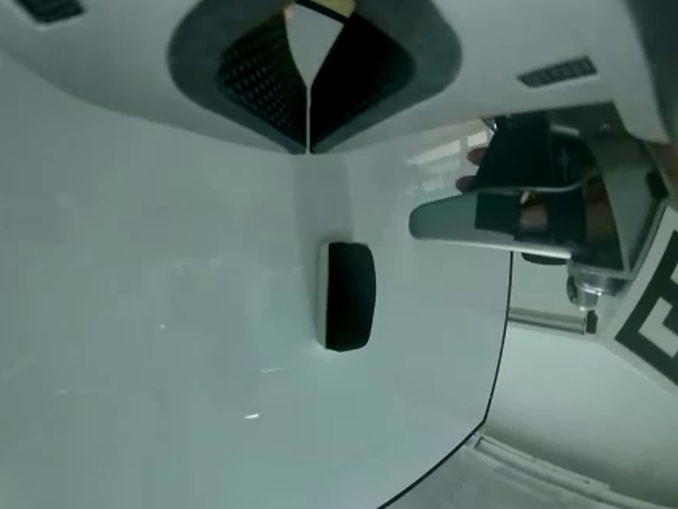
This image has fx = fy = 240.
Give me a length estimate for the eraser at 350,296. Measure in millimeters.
approx. 103 millimetres
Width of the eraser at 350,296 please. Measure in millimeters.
approx. 56 millimetres
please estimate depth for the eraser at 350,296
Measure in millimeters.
approx. 218 millimetres
